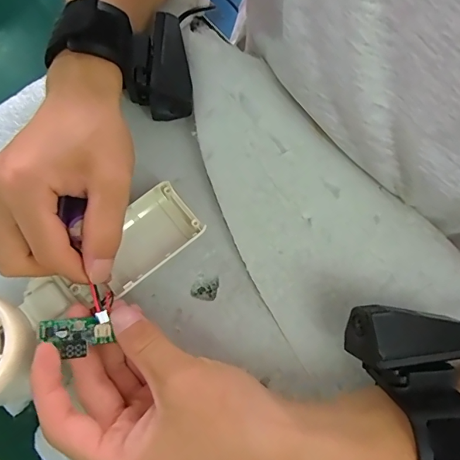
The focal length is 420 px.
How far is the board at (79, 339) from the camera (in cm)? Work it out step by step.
Opposite edges: (39, 339), (113, 331)
Real size ≈ 3.8 cm
Size in the image = √((113 − 39)² + (339 − 331)²) = 74 px
Distance = focal length × real size ÷ size in the image = 420 × 3.8 ÷ 74 = 21.6 cm
